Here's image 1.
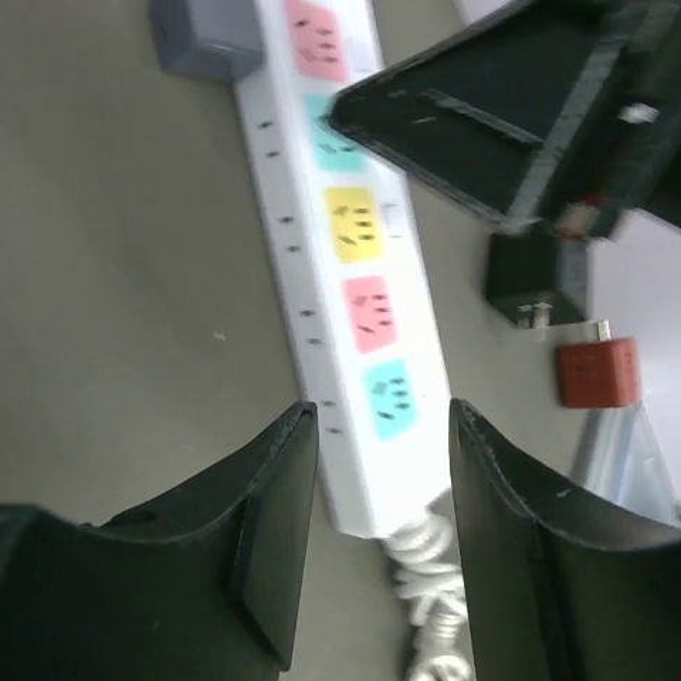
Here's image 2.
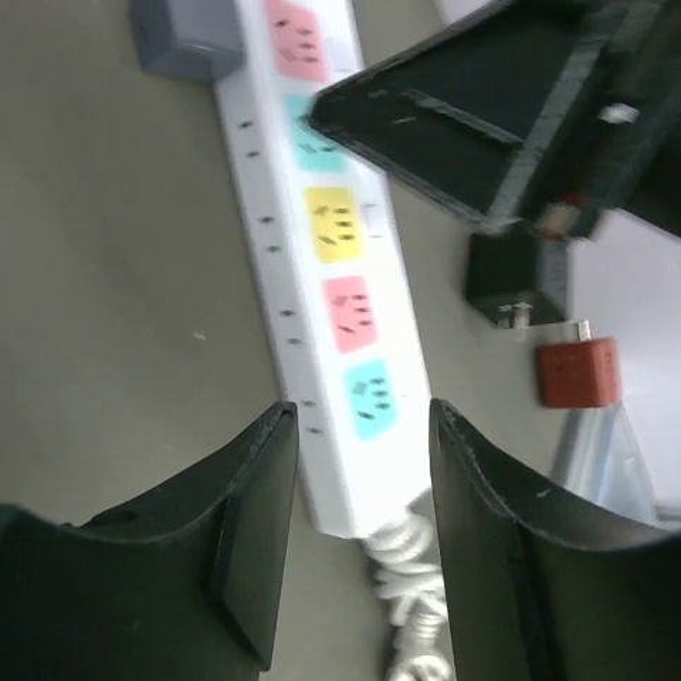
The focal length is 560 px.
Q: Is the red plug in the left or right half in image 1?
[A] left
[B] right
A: B
